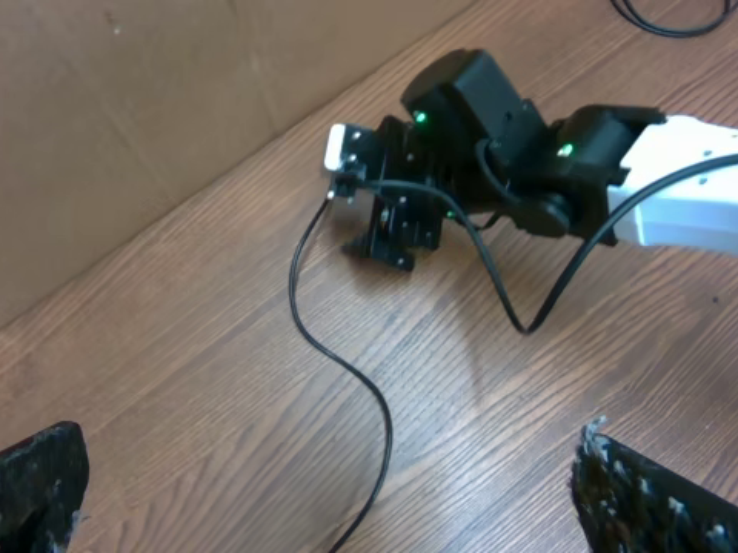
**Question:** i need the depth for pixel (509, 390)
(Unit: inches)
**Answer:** About 19 inches.

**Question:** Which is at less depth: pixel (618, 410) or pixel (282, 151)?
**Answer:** Pixel (618, 410).

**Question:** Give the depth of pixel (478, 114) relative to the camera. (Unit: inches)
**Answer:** About 13 inches.

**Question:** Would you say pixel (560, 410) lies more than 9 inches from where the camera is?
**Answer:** Yes.

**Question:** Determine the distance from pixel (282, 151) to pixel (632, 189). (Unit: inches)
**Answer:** About 16 inches.

